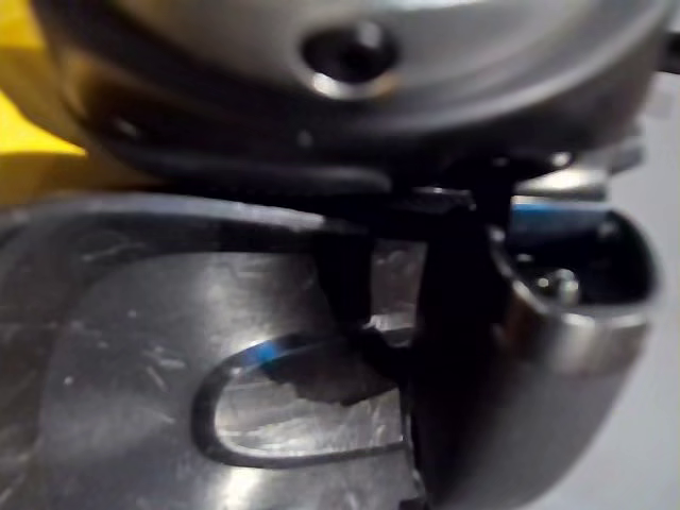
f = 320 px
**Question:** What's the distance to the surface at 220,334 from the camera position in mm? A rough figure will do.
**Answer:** 78 mm.

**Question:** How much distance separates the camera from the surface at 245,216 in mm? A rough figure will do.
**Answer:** 65 mm.

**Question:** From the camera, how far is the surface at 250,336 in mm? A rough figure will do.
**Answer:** 80 mm.

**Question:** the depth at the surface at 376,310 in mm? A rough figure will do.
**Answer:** 87 mm.

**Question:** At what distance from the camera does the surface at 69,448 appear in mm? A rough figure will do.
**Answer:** 71 mm.

